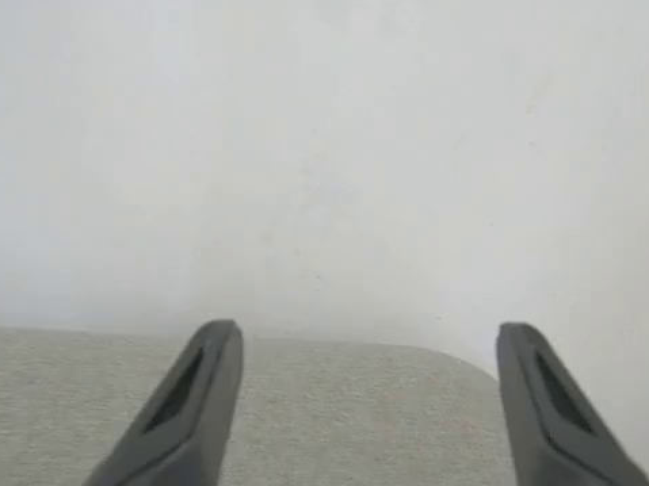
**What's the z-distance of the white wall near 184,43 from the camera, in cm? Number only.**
45.4

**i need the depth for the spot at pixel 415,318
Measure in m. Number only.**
0.602

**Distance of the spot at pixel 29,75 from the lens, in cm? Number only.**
45.2

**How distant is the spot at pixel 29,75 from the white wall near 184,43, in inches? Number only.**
4.1

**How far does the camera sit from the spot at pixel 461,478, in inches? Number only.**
14.5

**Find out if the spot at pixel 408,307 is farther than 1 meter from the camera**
no

